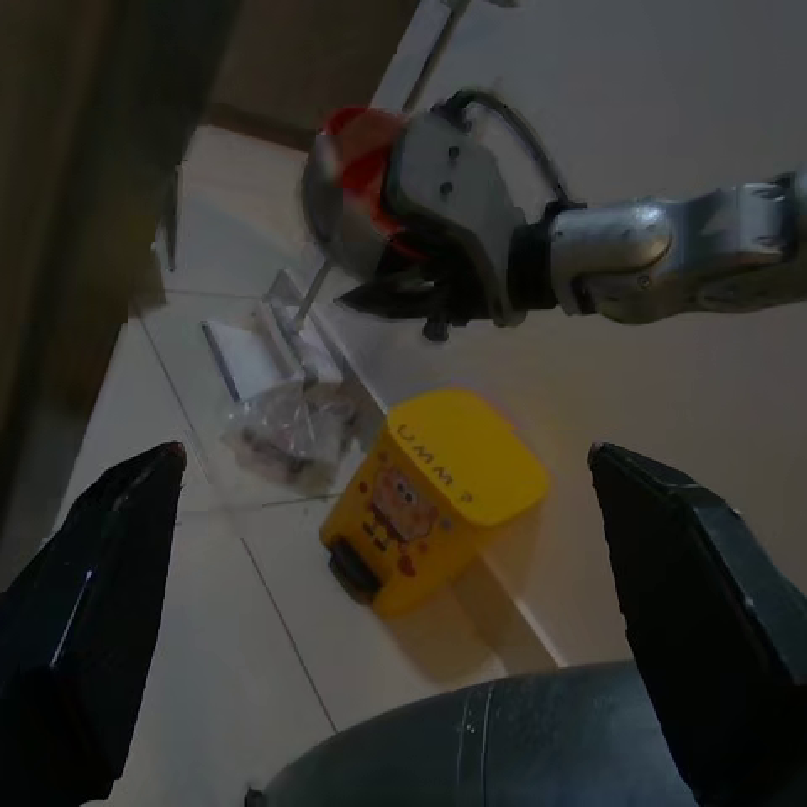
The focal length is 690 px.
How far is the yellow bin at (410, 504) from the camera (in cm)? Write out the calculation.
True span ~ 30.9 cm
Edges: (336, 574), (503, 420)
Apparent span = sqrt((503 - 336)**2 + (574 - 420)**2) = 227 px
Distance = focal length * true span / apparent span = 690 * 30.9 / 227 = 93.9 cm
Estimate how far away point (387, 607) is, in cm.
92.3
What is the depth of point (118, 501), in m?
0.09
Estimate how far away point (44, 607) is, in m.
0.07
